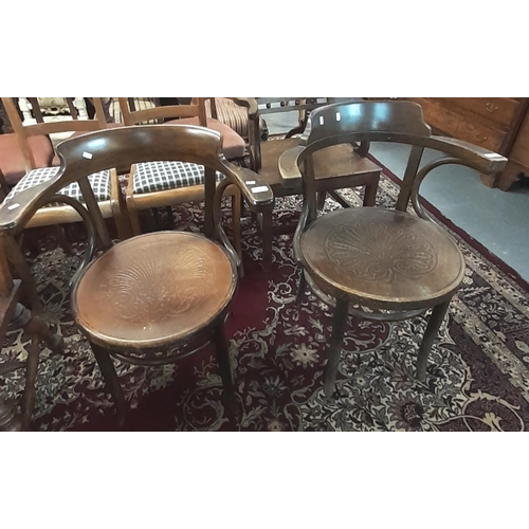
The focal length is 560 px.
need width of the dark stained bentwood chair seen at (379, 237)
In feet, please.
~1.9 feet.

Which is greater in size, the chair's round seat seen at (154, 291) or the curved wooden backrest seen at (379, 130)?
The curved wooden backrest.

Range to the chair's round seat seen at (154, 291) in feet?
~4.4 feet.

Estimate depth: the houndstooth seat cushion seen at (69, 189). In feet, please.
~5.7 feet.

